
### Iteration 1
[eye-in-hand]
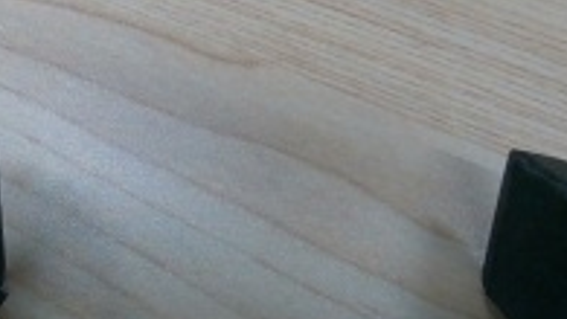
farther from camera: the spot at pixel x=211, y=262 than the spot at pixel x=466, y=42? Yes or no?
No
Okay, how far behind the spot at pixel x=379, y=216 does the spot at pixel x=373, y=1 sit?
Roughly 2.3 cm

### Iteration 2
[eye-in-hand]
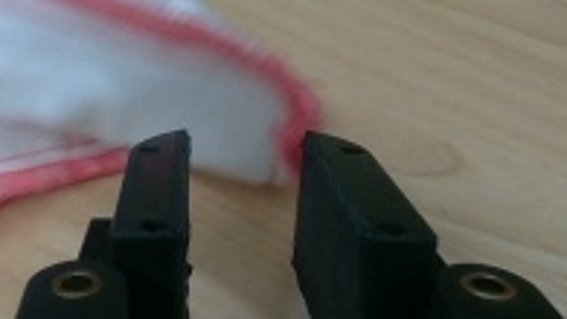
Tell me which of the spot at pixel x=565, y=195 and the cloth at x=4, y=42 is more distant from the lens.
The spot at pixel x=565, y=195
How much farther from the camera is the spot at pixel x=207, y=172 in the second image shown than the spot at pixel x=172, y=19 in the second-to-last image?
3.8 cm
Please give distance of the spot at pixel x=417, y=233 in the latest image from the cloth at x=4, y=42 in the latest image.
Roughly 10.6 cm

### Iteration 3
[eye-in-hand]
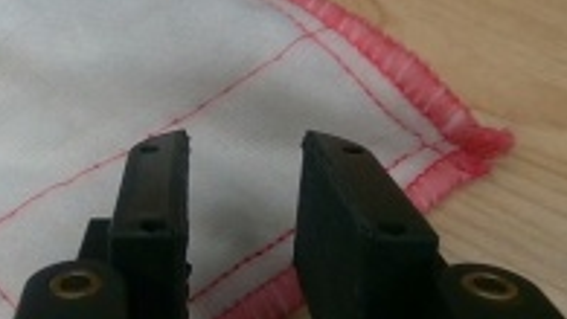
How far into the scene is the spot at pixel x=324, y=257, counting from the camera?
Roughly 8.7 cm

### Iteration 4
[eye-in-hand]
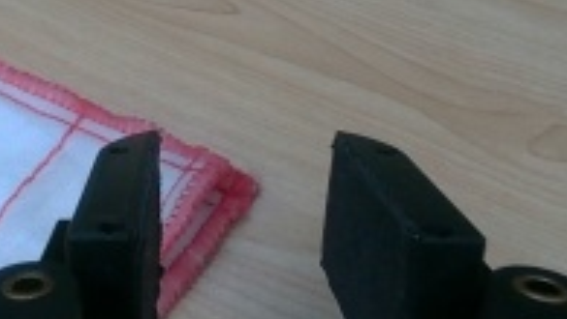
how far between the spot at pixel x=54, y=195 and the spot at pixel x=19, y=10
Roughly 7.9 cm
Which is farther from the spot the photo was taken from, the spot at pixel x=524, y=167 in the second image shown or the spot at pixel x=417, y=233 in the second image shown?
The spot at pixel x=524, y=167 in the second image shown

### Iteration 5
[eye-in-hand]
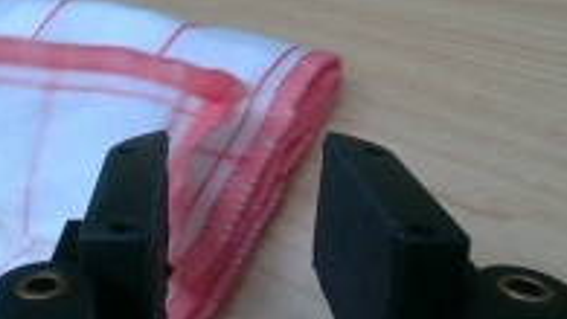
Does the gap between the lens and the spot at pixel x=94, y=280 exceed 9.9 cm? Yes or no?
No
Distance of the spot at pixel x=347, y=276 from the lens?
Roughly 9.1 cm
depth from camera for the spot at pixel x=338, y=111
Roughly 18.8 cm
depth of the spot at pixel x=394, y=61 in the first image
Roughly 12.6 cm
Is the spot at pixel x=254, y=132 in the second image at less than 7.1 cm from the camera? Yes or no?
No
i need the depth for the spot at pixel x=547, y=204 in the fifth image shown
Roughly 16.2 cm
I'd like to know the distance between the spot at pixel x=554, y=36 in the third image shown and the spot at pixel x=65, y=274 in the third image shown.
Roughly 12.7 cm
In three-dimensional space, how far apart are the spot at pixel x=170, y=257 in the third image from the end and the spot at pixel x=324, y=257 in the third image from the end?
Roughly 2.4 cm
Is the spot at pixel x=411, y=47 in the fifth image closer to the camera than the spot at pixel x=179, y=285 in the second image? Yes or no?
No
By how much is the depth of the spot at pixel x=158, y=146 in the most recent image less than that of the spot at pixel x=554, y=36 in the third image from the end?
5.9 cm
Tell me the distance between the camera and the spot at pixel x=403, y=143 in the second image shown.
Roughly 17.2 cm
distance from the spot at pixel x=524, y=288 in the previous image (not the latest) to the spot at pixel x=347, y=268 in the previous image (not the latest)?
Roughly 2.7 cm
